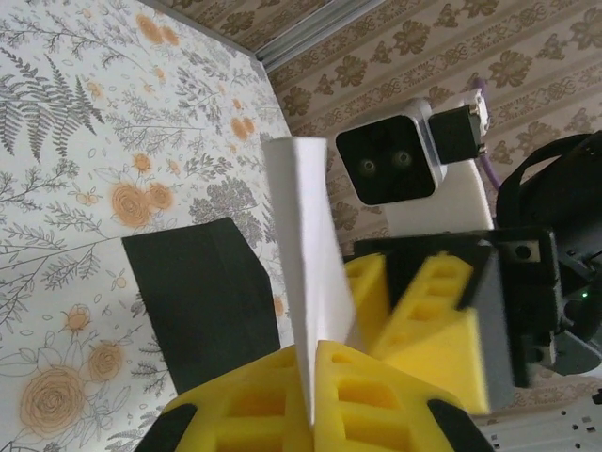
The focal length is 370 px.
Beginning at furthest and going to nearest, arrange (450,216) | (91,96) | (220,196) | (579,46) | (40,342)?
(579,46)
(220,196)
(91,96)
(40,342)
(450,216)

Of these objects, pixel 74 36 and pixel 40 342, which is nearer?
pixel 40 342

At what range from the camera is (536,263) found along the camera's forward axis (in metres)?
0.155

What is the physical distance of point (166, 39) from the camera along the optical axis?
19.57 inches

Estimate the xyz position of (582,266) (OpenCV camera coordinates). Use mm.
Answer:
(165, 24, 214)

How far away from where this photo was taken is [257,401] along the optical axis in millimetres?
73

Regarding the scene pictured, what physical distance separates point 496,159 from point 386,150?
0.645 m

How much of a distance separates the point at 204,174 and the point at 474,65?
0.563 metres

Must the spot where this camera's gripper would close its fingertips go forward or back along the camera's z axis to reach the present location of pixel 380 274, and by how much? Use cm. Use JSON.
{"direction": "forward", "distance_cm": 7.5}

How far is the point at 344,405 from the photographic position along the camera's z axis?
0.206 ft

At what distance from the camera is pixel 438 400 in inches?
2.49

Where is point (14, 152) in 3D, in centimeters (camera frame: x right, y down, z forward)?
(-21.7, -5.6, 27.2)

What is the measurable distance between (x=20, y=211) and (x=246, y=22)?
1.920ft

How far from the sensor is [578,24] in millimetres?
631

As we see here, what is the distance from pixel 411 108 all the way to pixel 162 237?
289 millimetres

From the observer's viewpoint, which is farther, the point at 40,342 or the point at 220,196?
the point at 220,196

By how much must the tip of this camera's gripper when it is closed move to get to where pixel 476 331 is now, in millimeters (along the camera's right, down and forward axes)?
(51, -2, 18)

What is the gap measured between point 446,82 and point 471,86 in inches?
1.89

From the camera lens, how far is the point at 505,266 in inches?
6.37

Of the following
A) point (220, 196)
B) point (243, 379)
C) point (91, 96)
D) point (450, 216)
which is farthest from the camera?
point (220, 196)

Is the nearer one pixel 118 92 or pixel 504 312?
pixel 504 312

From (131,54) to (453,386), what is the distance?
47.1 centimetres

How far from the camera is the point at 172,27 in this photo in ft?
1.709

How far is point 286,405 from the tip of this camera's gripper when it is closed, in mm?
29

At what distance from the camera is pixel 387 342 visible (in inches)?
4.51

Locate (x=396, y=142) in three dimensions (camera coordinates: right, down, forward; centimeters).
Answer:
(4.1, -3.8, 16.5)

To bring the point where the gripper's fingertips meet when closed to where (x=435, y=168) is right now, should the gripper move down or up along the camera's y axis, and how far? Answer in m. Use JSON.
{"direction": "up", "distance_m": 0.061}
